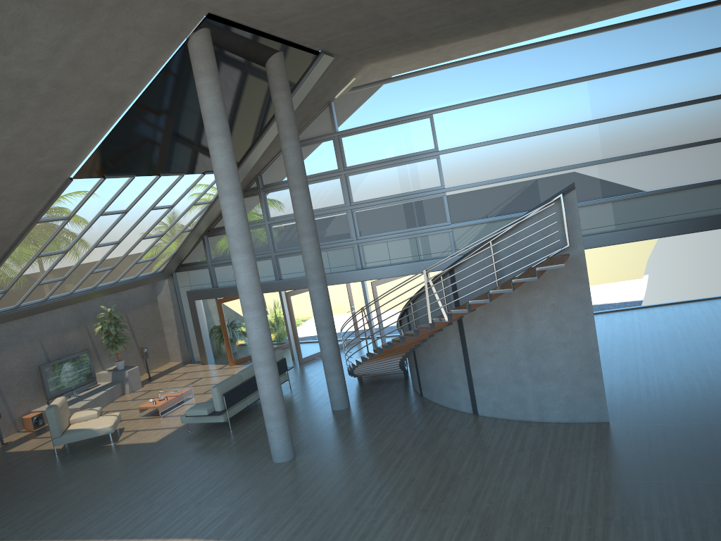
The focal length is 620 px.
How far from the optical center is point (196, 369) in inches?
726

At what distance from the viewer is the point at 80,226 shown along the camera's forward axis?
41.5ft

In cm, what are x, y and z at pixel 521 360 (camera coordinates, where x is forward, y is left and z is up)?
(988, -254, -142)

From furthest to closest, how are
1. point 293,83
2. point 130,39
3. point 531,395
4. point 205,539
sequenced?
point 293,83, point 531,395, point 130,39, point 205,539

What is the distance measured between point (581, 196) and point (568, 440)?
6945 mm

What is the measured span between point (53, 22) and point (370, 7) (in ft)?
16.8

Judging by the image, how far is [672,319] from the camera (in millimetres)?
14401

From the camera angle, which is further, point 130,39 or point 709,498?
point 130,39

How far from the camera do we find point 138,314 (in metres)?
19.2

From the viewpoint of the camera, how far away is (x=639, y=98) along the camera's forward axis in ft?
44.9

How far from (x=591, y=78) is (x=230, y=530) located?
11.6 m

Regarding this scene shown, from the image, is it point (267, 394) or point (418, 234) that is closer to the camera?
point (267, 394)

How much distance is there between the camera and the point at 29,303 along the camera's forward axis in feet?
47.2

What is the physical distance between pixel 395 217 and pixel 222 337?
7412 mm

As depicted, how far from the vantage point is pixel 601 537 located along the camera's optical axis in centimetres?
658

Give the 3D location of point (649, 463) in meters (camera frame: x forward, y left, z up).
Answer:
(7.94, -3.67, -2.46)

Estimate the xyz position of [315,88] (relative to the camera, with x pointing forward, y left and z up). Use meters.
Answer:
(14.28, 1.02, 4.16)

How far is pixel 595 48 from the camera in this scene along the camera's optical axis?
1376 centimetres

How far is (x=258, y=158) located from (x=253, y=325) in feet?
21.7

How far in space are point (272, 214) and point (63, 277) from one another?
5.37 meters

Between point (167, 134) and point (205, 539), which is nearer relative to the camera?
point (205, 539)

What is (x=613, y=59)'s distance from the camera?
13709mm

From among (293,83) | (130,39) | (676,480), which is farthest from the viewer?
(293,83)
